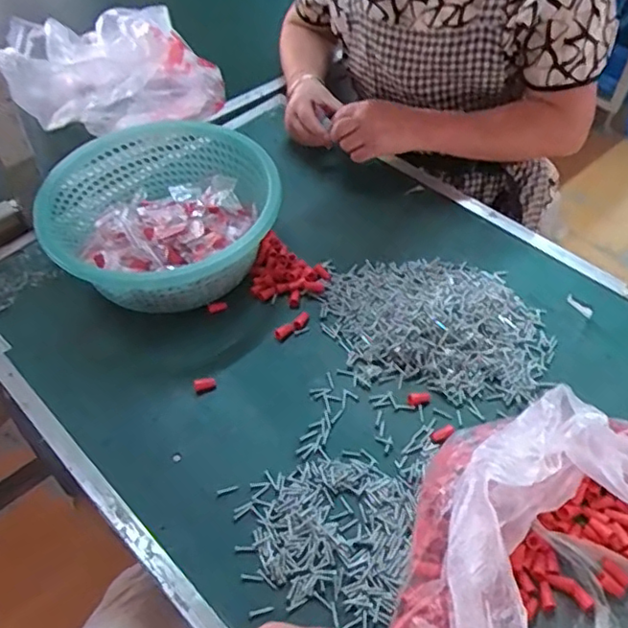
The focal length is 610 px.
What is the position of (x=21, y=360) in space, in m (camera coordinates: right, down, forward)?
(-0.328, 0.053, 0.681)

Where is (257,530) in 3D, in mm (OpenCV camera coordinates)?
(-52, 197, 557)

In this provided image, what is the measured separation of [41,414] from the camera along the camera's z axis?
25.32 inches

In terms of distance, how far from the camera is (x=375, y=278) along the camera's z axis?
74.3 cm

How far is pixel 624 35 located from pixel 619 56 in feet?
0.250

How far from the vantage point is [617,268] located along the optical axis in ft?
5.831

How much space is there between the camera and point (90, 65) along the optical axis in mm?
871

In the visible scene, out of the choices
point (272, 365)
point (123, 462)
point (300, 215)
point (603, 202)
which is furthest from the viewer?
point (603, 202)

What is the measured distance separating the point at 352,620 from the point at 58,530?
966 mm

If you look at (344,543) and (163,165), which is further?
(163,165)

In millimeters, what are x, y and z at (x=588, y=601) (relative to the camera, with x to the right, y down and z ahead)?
(229, 240, 515)

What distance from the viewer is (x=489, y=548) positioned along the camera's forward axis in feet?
1.417

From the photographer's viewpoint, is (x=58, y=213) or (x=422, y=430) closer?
(x=422, y=430)

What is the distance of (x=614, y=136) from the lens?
89.48 inches

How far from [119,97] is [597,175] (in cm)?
177.2

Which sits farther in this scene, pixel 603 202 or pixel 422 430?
pixel 603 202

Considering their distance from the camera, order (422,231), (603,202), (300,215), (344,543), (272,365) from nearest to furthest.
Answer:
(344,543) → (272,365) → (422,231) → (300,215) → (603,202)

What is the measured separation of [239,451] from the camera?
605mm

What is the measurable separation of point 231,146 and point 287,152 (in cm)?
16.0

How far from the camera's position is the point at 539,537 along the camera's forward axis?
541 millimetres

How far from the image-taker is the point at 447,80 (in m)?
0.860

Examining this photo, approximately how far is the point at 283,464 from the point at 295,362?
124 mm

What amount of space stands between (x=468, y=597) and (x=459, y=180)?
679 mm
